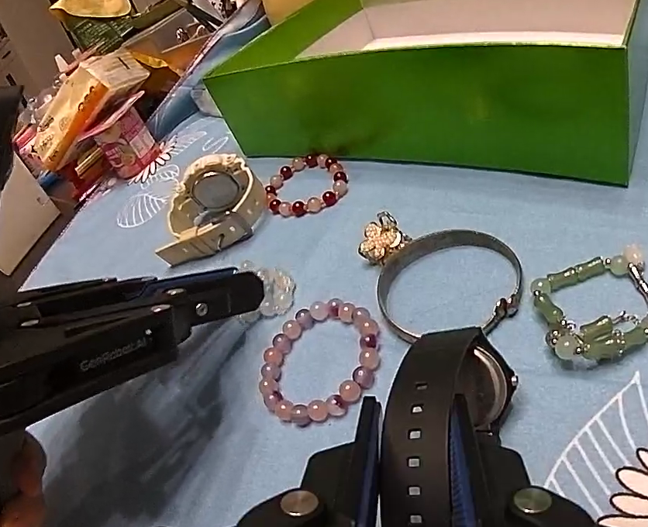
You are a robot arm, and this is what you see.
Q: How far does pixel [136, 480] lie from the point of view of this shot? No need to be exact.
A: The camera sees pixel [136, 480] at a depth of 8 inches.
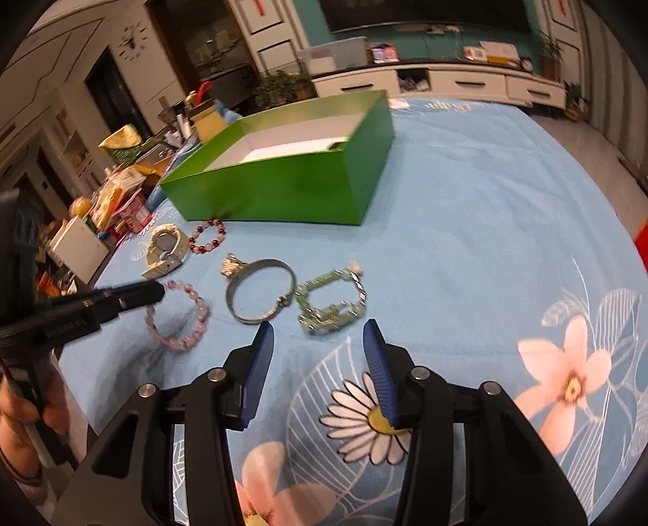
Q: How far does pixel [144, 115] lie from the point of view of this shot? No need to be exact.
A: The camera sees pixel [144, 115] at a depth of 83 inches.
